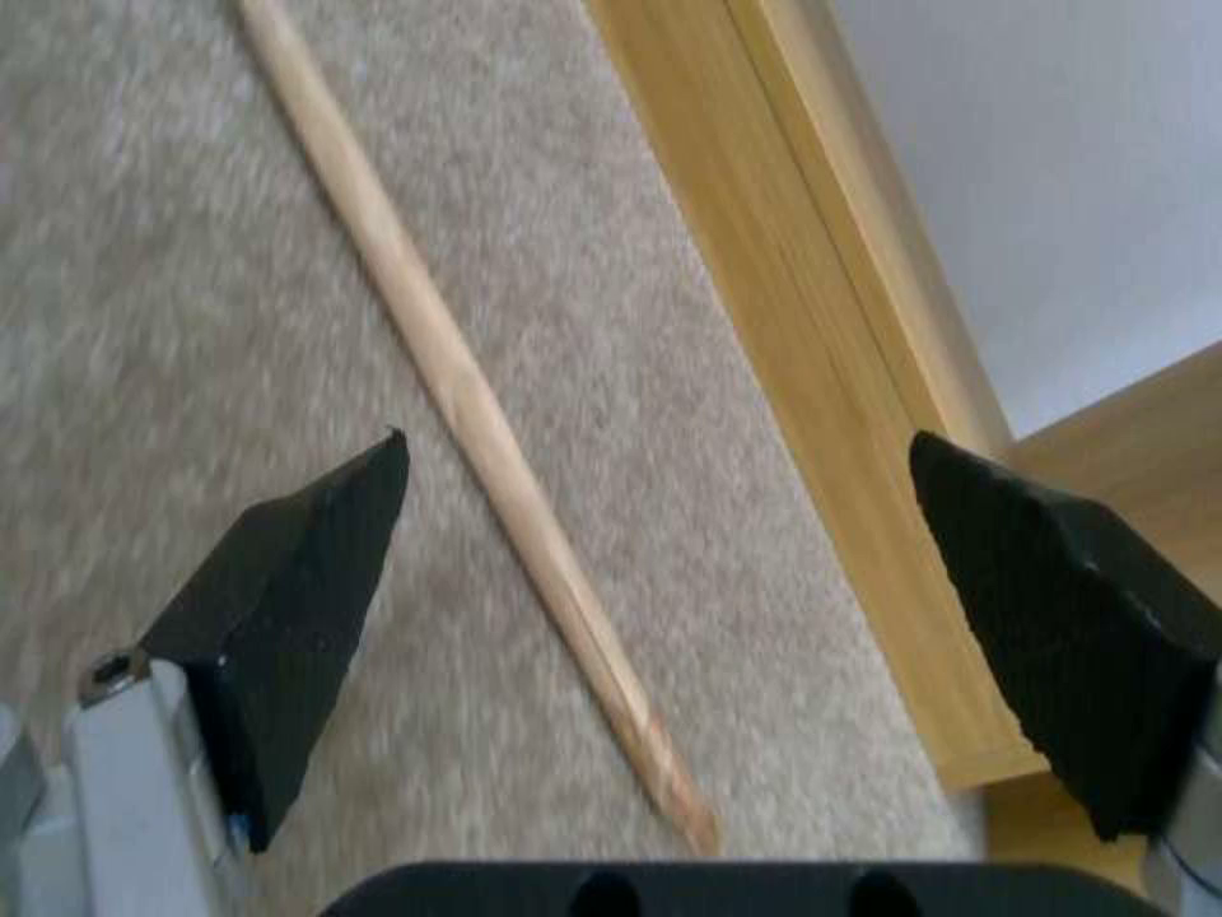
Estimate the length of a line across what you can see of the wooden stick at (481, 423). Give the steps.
Actual size ≈ 1.8 cm
Edges: (455, 438), (502, 412)
Apparent size = √((502 - 455)² + (438 - 412)²) = 54 px
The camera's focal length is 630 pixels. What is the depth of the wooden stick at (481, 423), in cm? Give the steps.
Depth = focal length × actual size / apparent size = 630 × 1.8 / 54 = 21.0 cm
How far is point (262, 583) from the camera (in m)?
0.079
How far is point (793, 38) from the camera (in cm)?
40.2
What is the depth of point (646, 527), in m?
0.288
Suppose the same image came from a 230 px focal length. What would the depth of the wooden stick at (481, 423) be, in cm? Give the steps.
Depth = focal length × actual size / apparent size = 230 × 1.8 / 54 = 7.7 cm
